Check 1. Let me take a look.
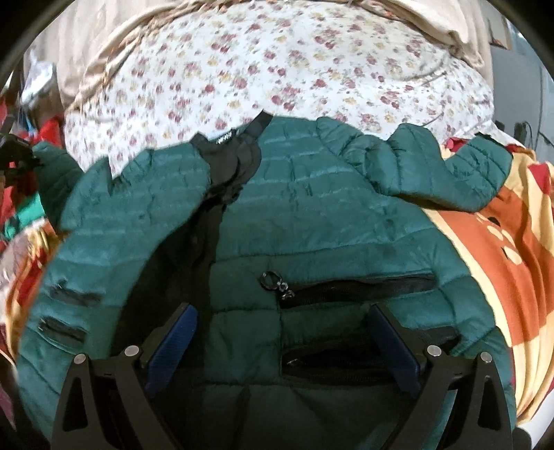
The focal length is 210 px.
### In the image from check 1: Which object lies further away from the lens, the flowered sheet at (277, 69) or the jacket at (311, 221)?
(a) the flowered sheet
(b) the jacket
a

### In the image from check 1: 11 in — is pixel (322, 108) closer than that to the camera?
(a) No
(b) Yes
a

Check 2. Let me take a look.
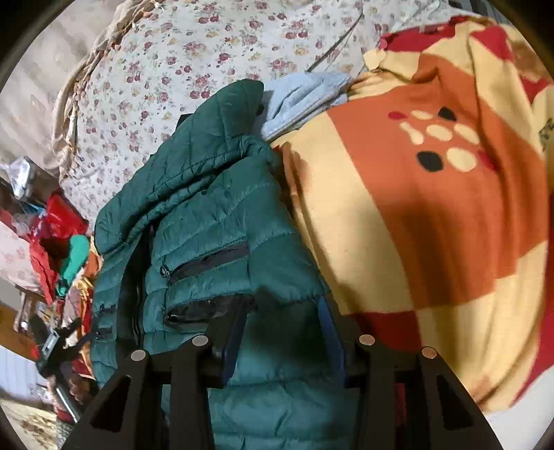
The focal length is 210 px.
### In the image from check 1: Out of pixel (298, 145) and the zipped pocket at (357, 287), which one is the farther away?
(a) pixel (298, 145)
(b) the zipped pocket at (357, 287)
a

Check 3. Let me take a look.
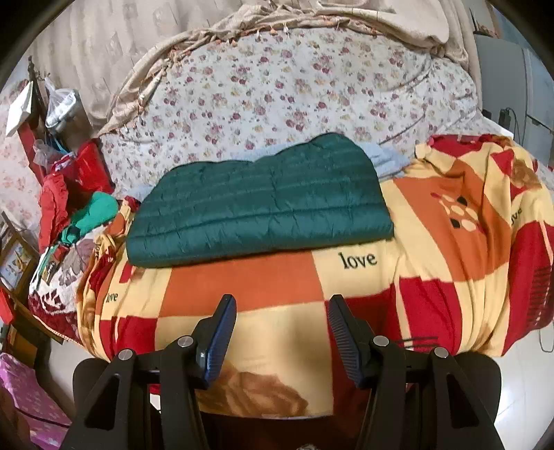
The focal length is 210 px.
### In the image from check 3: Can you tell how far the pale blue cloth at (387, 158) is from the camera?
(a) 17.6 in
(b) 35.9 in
a

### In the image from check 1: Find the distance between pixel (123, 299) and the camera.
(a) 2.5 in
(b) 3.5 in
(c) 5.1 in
c

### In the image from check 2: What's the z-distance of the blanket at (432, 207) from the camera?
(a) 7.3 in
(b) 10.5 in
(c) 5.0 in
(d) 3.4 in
c

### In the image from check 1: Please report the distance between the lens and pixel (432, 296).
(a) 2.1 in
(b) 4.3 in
b

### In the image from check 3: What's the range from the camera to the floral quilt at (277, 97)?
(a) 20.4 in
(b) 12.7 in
a

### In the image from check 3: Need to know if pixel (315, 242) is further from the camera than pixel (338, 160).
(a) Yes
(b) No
b

